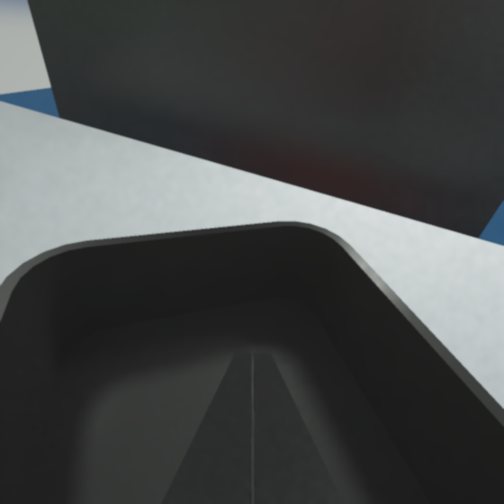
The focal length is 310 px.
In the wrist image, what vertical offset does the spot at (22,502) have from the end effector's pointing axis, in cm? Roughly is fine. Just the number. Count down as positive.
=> +7
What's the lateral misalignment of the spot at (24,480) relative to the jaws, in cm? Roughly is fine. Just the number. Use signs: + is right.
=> -11
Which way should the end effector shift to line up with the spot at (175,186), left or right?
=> left
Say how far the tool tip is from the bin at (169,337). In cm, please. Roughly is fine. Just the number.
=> 13
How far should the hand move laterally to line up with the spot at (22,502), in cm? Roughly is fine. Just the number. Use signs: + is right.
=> -11
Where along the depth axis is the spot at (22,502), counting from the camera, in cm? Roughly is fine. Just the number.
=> 14
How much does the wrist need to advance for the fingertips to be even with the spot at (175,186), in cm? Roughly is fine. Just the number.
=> 33
